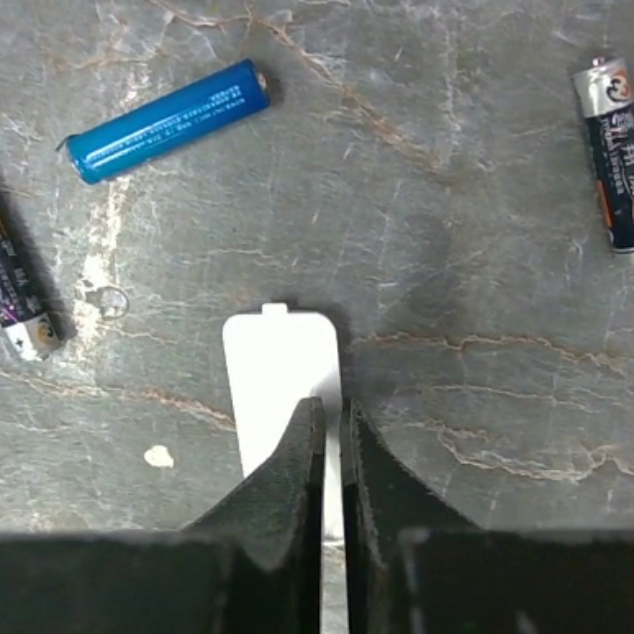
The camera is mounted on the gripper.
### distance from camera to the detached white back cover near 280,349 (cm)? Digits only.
15.0

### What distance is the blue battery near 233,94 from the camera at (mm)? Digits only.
126

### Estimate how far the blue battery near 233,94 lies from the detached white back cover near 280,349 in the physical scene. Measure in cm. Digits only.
5.7

